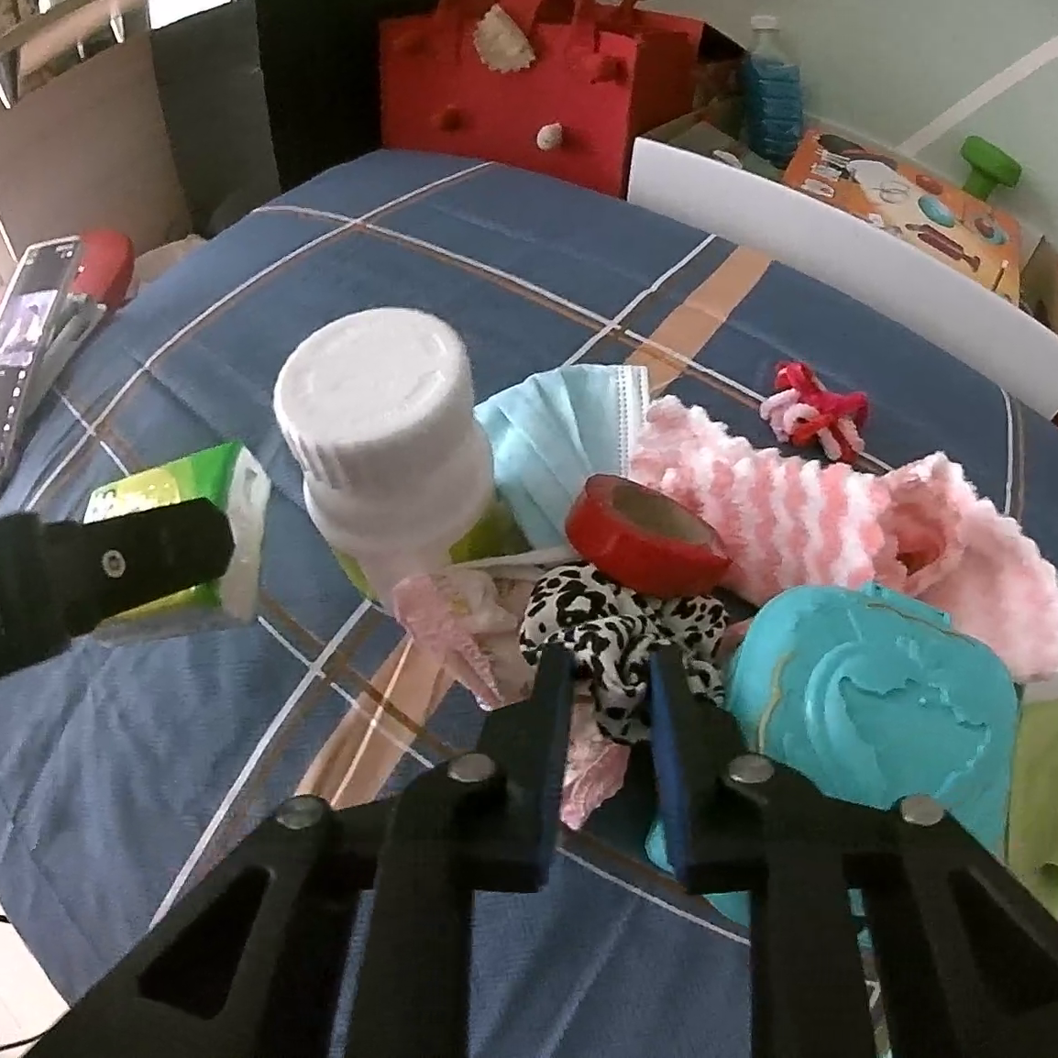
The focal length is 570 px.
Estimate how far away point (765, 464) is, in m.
0.18
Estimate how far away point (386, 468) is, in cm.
12.1
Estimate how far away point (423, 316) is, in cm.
13.6
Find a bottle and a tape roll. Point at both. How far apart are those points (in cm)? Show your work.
Bottle: at (388, 454), depth ~ 11.8 cm
Tape roll: at (640, 532), depth ~ 16.1 cm
Gap across the image ~ 6.1 cm
Depth gap = 16.1 - 11.8 = 4.3 cm
Total distance = sqrt(gap across the image**2 + depth gap**2) = sqrt(6.1**2 + 4.3**2) = 7.5 cm
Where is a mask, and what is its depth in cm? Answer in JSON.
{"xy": [567, 435], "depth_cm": 21.6}
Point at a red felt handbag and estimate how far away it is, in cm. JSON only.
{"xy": [521, 78], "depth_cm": 38.3}
